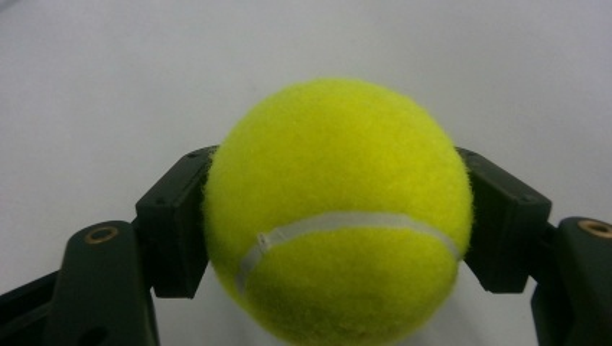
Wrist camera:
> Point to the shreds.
Not in view.
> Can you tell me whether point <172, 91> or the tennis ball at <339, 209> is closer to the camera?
The tennis ball at <339, 209>.
